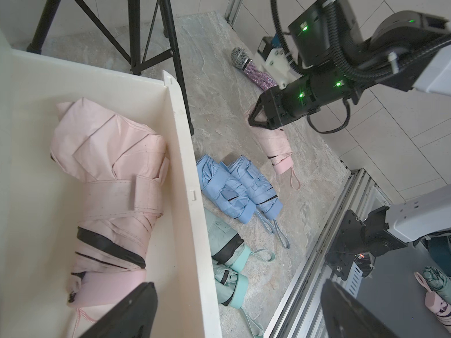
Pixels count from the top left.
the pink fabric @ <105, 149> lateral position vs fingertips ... left: 0.11 m
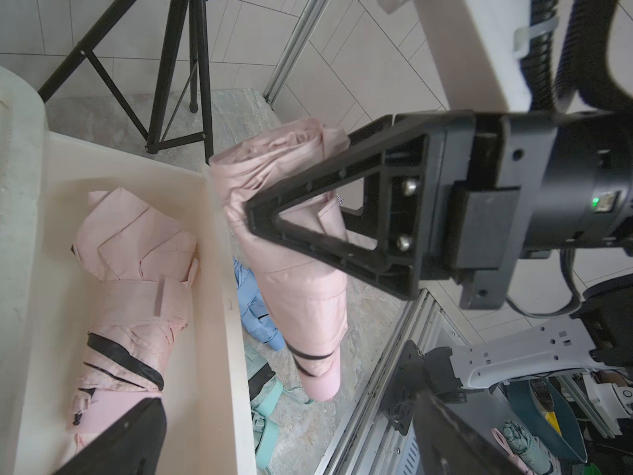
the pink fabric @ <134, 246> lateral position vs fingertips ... left: 0.12 m
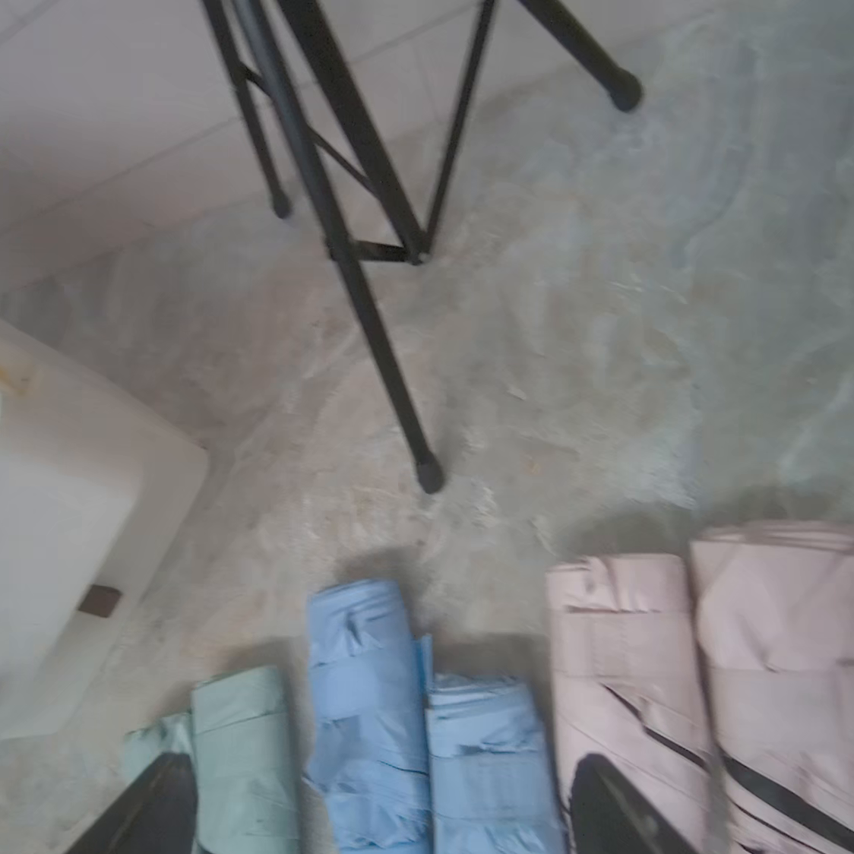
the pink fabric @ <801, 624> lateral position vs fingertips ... right: 0.19 m
